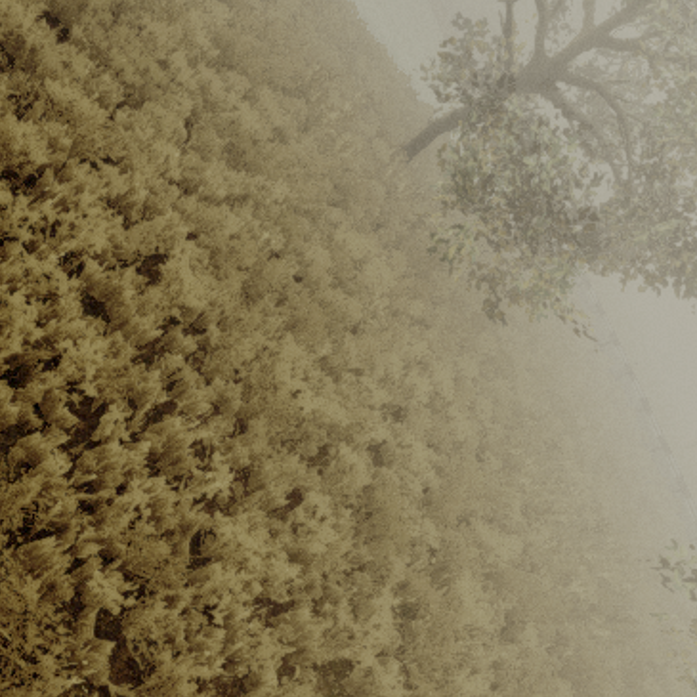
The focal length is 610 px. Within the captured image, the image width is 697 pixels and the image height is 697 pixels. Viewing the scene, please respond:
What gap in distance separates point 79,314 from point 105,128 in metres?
2.47

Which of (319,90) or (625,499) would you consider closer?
(319,90)

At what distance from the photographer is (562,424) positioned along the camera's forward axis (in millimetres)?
15786

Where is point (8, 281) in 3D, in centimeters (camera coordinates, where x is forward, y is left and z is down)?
(457, 259, -51)

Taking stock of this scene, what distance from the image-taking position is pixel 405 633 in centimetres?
704

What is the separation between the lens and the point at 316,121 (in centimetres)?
1169

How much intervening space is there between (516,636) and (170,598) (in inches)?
236

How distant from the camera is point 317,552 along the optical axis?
19.1ft

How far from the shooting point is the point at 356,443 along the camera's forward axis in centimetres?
732

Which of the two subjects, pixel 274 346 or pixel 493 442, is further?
pixel 493 442

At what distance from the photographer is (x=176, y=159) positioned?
6755 millimetres

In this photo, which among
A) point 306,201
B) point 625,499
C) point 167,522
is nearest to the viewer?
point 167,522

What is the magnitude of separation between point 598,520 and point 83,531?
1220 centimetres

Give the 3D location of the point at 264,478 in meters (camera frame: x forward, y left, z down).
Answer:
(5.97, 0.82, 1.26)

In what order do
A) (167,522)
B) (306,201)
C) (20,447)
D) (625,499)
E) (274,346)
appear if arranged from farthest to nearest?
(625,499) > (306,201) > (274,346) > (167,522) > (20,447)

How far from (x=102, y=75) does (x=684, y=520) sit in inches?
1099

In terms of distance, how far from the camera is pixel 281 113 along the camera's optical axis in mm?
10422

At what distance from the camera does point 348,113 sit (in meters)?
13.4

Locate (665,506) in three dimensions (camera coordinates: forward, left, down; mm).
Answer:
(23256, -11814, 5880)

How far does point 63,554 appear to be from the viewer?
4.21m

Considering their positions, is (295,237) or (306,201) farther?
(306,201)

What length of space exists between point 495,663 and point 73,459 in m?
6.35

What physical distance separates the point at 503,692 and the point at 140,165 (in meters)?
7.41
